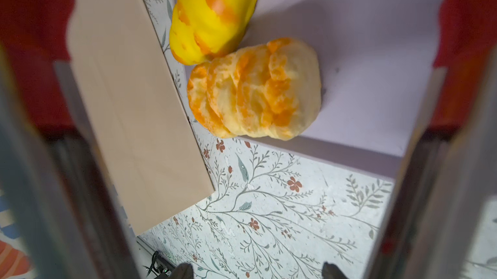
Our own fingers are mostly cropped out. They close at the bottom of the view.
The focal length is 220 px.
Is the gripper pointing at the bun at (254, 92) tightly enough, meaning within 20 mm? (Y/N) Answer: N
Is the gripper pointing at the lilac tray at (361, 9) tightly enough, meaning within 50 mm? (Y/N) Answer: N
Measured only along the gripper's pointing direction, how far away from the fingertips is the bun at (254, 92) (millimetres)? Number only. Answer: 72
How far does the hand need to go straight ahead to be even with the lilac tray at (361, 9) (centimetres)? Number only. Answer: 8.1
